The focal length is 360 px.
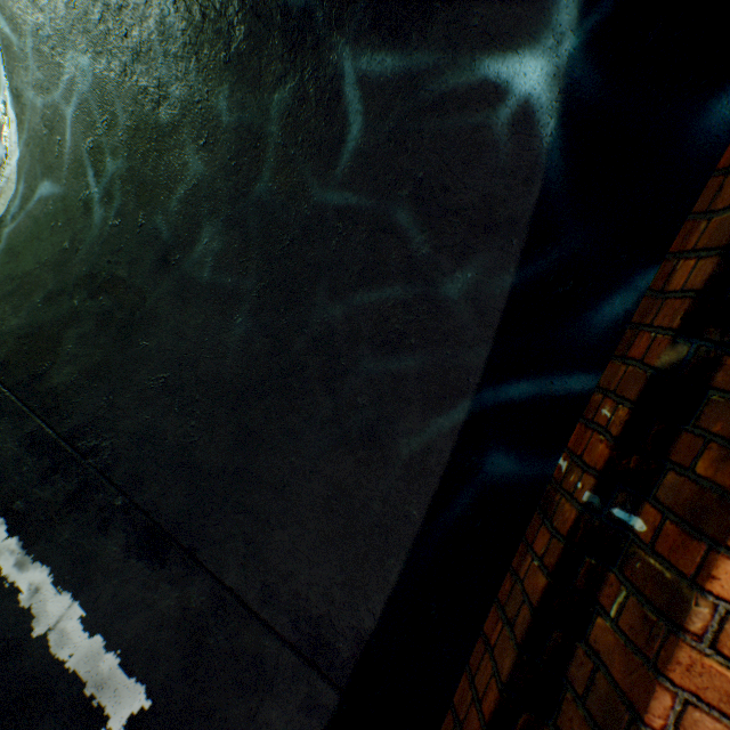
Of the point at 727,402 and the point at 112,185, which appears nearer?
the point at 727,402

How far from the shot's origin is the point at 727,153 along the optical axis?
1.00m

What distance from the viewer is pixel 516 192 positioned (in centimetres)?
132

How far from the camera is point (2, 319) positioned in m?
2.54

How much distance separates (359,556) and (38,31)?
382 centimetres

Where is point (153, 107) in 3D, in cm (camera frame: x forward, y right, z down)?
(211, -122, -149)

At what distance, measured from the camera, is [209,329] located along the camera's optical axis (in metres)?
1.99

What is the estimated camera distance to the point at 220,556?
1.55 meters

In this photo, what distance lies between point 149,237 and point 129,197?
13.7 inches

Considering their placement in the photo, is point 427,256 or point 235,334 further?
point 235,334

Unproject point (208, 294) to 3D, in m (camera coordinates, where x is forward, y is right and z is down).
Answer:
(2.03, -0.87, -0.39)

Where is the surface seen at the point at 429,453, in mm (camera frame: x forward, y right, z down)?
(1480, 261, 359)

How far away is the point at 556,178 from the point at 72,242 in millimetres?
3009

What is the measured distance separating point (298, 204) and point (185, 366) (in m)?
1.05

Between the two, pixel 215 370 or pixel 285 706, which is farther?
pixel 215 370

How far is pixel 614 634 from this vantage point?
31.0 inches

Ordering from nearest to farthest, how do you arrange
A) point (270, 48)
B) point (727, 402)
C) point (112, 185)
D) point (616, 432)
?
point (727, 402) < point (616, 432) < point (270, 48) < point (112, 185)

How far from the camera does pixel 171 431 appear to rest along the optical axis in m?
1.87

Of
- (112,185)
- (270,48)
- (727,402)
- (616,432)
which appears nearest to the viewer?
(727,402)

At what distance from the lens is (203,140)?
1985 mm

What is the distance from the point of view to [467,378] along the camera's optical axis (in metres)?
1.46

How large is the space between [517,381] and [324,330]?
0.87 metres

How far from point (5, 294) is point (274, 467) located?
2585mm
